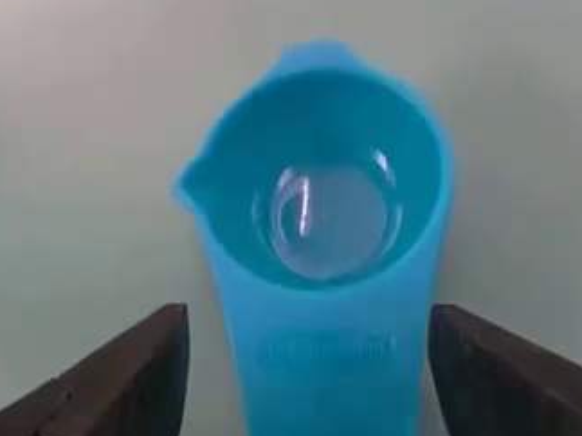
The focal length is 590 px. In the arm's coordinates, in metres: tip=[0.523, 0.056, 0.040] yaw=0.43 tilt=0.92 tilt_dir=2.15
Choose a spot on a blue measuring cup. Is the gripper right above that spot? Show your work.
Blue measuring cup: pixel (314, 186)
Where the gripper would land: (318, 348)
Error right in the picture: about 0.000 m
Error up in the picture: about 0.050 m
Picture right, in the arm's axes = (cos(yaw), sin(yaw)) = (cos(0.43), sin(0.43)) = (0.909, 0.417)
Picture up, in the arm's axes = (-sin(yaw), cos(yaw)) = (-0.417, 0.909)
Move = error right * picture right + error up * picture up = 0.000 * (0.909, 0.417) + 0.050 * (-0.417, 0.909) = (-0.021, 0.045) m
New position = tip + move = (0.523, 0.056) + (-0.021, 0.045) = (0.502, 0.101) m
Distance to move = sqrt((-0.021)^2 + 0.045^2) = 0.050 m
Lined up (within 0.02 m)? 0.050 >= 0.02, so no
